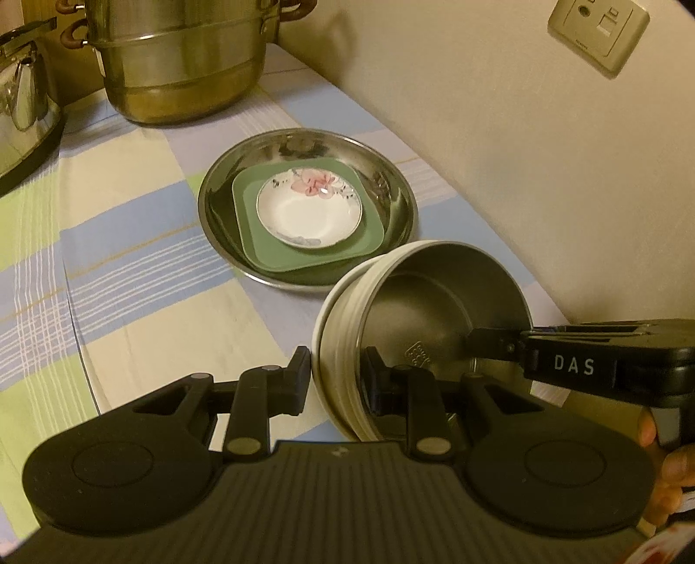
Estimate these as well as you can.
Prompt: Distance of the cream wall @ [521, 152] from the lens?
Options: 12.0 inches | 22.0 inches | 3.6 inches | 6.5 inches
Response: 12.0 inches

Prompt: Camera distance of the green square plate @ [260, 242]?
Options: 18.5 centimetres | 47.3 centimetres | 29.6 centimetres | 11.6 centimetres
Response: 29.6 centimetres

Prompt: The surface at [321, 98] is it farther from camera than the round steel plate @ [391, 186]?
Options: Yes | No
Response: Yes

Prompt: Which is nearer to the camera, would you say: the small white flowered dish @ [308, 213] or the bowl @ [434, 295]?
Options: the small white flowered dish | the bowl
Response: the bowl

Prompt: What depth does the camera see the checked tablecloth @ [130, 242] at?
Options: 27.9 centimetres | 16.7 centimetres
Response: 27.9 centimetres

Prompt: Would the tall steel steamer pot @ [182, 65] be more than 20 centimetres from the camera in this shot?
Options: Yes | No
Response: Yes

